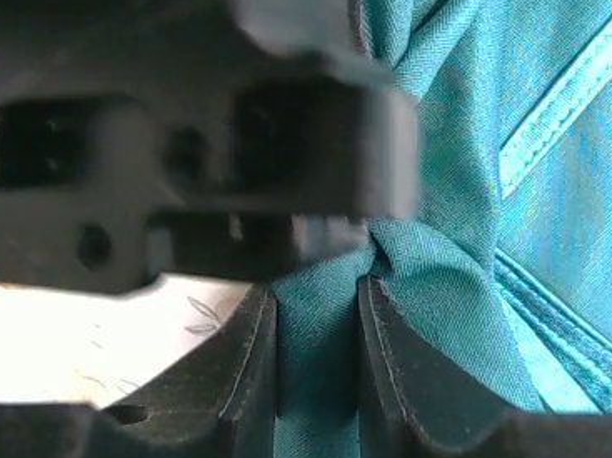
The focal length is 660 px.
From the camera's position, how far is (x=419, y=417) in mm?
35

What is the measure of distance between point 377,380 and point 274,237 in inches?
1.62

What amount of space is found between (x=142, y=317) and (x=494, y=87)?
0.313 ft

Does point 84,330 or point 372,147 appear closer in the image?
point 372,147

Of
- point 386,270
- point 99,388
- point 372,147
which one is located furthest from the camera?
point 99,388

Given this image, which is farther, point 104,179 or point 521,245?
point 521,245

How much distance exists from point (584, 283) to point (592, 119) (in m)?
0.040

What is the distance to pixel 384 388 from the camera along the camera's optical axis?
8.7 centimetres

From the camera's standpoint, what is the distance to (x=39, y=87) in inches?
1.89

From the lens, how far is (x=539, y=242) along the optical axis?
15.4 cm

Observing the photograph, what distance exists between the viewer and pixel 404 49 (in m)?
0.131

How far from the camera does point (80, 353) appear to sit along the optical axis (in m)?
0.156

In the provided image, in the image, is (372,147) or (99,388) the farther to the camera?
(99,388)

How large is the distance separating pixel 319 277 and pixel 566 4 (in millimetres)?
83

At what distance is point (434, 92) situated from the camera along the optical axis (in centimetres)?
14.0

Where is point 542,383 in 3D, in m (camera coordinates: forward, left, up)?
(0.158, -0.058, -0.038)

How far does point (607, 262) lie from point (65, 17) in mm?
146

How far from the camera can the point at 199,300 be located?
15.5 centimetres

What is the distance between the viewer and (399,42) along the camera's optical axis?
128 millimetres

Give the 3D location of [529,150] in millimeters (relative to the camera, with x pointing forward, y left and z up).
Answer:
(149, -51, 18)

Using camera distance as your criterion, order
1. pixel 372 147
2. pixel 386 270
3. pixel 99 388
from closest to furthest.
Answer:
pixel 372 147, pixel 386 270, pixel 99 388

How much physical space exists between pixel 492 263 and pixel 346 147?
108 millimetres

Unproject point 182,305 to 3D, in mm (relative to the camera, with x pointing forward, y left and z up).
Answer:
(155, 29, -18)
